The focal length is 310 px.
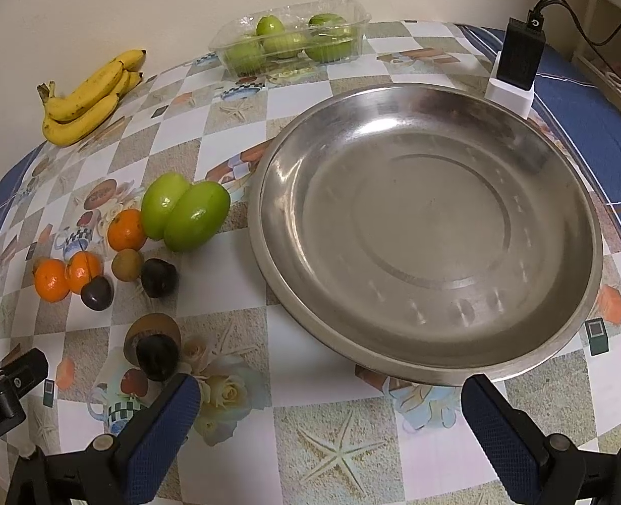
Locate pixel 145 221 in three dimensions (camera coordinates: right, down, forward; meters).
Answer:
(-0.126, -0.027, 0.212)

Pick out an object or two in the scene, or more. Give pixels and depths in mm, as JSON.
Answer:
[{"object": "black charger", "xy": [522, 55], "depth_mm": 193}, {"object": "big steel plate", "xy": [577, 304], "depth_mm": 122}]

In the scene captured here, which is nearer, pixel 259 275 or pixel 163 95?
pixel 259 275

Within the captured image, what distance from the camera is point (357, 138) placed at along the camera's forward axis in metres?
0.241

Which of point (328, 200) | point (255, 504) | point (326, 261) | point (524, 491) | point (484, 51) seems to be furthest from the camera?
point (484, 51)

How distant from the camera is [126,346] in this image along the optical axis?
192 millimetres

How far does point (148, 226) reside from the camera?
212mm

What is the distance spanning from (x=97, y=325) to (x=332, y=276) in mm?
195

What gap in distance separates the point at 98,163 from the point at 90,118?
13.8cm

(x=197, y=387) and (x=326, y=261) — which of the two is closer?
(x=197, y=387)

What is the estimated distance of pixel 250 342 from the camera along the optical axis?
17.9 centimetres

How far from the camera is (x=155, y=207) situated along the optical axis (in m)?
0.209

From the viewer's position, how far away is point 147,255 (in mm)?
228

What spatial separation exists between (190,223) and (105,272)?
112 millimetres

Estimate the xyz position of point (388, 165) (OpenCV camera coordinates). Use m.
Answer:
(0.059, -0.068, 0.227)

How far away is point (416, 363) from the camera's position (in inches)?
4.99

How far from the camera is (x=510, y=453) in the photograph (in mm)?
58

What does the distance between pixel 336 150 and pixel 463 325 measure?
161mm
